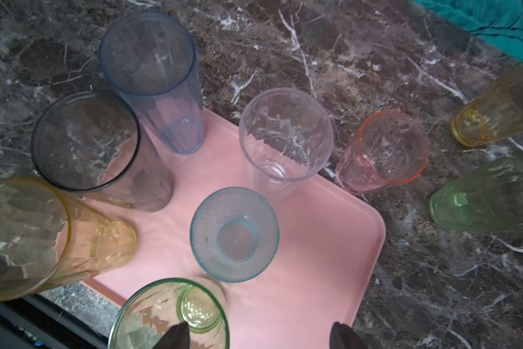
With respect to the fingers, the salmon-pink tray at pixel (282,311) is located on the right.
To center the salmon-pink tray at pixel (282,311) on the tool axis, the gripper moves 0.035 m to the right and 0.165 m down.
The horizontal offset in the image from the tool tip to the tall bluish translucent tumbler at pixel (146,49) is 0.107 m to the left.
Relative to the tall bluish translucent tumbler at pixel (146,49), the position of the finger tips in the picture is lower.
